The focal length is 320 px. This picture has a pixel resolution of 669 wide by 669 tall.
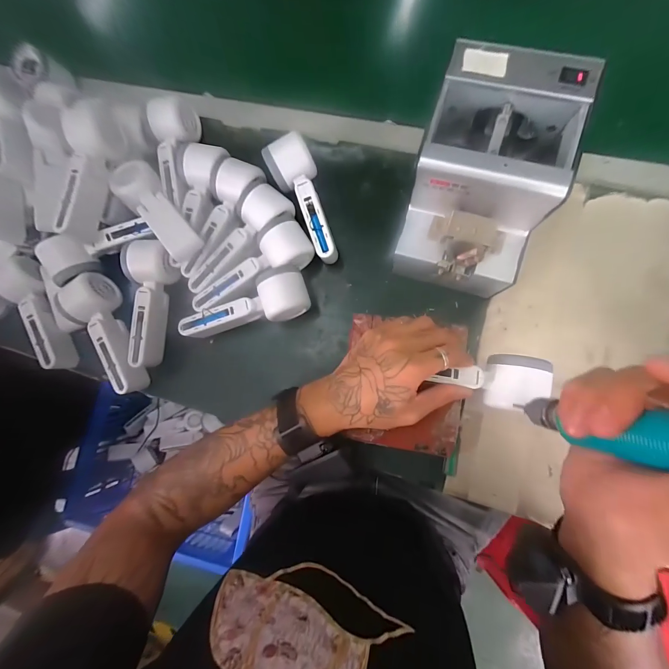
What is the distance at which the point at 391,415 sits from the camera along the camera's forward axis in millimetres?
286

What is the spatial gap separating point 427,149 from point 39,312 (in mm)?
489

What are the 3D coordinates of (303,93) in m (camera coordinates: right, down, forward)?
(-0.123, -0.971, 1.274)

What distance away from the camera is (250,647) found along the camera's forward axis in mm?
220

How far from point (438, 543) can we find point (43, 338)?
0.608 meters

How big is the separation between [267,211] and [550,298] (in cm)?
36.4

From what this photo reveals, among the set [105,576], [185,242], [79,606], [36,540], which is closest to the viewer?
[79,606]

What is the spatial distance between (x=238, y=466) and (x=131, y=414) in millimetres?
724

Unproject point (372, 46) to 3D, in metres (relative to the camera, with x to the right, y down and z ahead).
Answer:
(0.150, -1.129, 1.243)

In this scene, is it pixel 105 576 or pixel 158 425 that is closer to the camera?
pixel 105 576

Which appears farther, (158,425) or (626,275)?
(158,425)

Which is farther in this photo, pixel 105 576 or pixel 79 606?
pixel 105 576

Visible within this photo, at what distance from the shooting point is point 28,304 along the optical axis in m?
0.399

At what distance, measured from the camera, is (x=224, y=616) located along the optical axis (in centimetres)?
24.3

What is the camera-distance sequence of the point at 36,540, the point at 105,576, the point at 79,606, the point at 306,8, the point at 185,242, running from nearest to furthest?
the point at 79,606, the point at 105,576, the point at 185,242, the point at 36,540, the point at 306,8

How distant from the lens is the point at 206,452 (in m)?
0.316

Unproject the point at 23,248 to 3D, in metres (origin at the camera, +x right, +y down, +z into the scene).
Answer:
(-0.407, -0.112, 0.414)

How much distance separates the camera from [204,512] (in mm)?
312

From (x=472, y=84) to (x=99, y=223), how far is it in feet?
1.478

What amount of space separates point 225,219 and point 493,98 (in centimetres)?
30.9

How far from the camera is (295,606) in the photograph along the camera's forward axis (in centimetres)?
25.8

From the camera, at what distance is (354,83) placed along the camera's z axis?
1.292 metres

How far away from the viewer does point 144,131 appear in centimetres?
41.3
